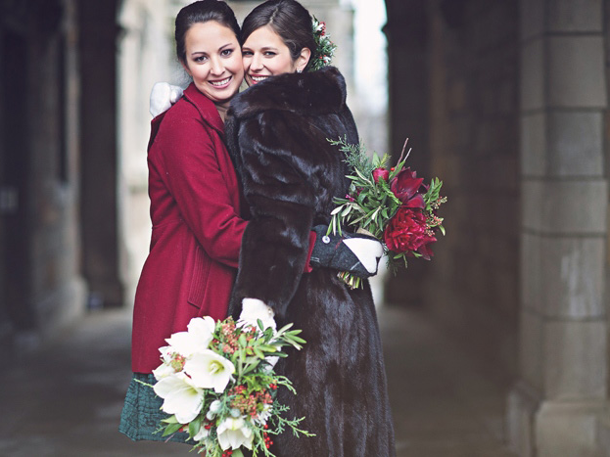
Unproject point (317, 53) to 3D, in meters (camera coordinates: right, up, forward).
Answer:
(0.03, 0.47, 2.40)

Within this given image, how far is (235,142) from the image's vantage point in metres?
2.22

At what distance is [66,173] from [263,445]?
23.2 ft

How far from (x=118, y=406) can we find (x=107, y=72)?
15.6ft

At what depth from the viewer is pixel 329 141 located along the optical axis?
7.25 ft

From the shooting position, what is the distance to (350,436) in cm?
231

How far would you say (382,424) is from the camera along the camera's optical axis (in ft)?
7.79

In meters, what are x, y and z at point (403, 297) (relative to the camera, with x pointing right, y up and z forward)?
(1.03, -0.72, 9.27)

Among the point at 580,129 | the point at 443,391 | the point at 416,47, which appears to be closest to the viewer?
the point at 580,129

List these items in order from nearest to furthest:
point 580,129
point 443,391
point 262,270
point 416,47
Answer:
point 262,270, point 580,129, point 443,391, point 416,47

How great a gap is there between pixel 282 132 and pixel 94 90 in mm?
7414

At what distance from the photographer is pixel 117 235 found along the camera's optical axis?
30.9 ft

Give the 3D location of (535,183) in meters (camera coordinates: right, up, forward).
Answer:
(1.09, 0.21, 4.20)

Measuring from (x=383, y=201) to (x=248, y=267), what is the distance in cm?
38

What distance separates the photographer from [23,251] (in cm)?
723

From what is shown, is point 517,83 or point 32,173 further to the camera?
point 32,173

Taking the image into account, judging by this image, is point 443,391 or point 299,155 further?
point 443,391

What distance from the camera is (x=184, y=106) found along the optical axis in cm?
226

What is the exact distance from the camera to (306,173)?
2162 mm

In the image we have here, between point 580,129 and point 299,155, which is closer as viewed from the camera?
point 299,155

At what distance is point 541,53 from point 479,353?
3.18 m

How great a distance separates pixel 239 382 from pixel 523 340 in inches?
104

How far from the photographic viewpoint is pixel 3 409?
17.4 ft
